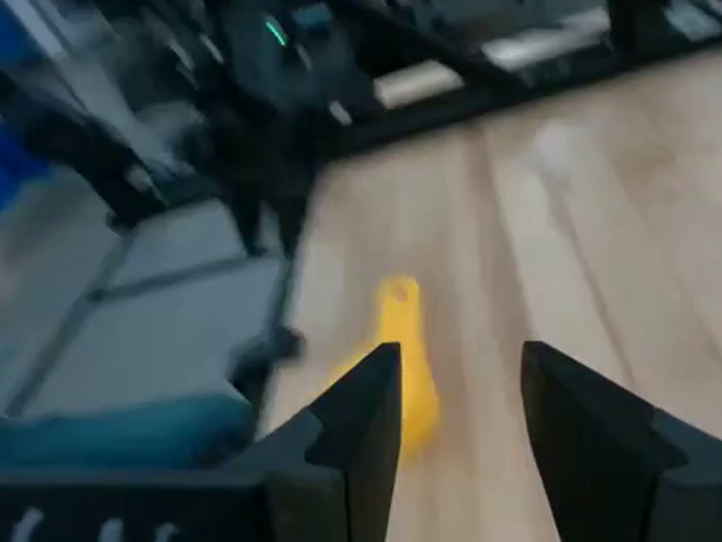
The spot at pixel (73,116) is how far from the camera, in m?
0.583 m
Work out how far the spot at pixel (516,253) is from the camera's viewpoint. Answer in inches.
14.6 in
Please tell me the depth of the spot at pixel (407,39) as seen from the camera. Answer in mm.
491 mm
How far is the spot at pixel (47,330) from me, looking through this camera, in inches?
87.9 in
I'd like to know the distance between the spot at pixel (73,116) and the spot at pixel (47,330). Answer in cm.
195.5 cm
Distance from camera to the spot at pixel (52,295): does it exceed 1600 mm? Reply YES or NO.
YES
